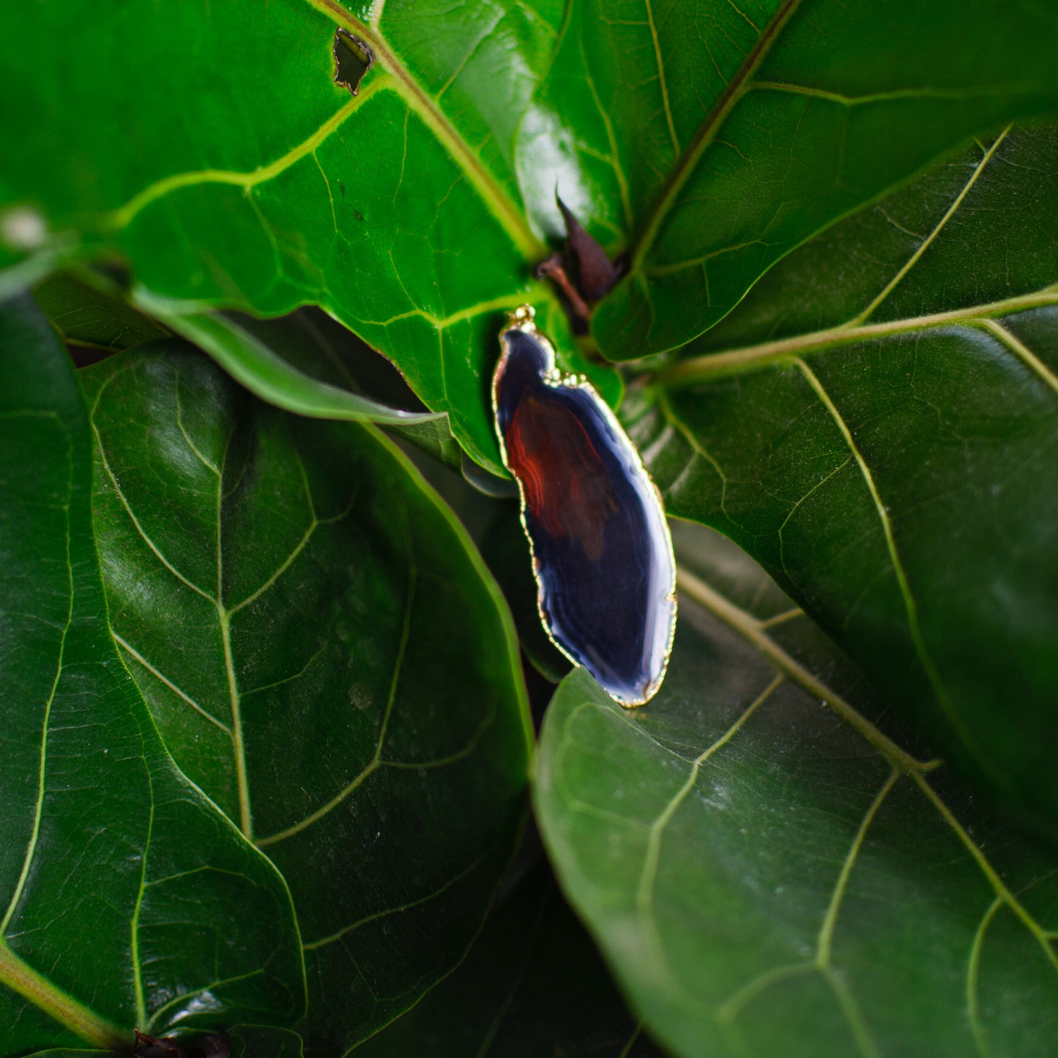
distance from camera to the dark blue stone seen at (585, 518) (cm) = 23.3
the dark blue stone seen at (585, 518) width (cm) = 2.4
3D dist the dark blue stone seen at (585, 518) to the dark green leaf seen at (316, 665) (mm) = 60
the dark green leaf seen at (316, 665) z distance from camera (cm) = 24.6
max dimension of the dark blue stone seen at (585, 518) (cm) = 7.4
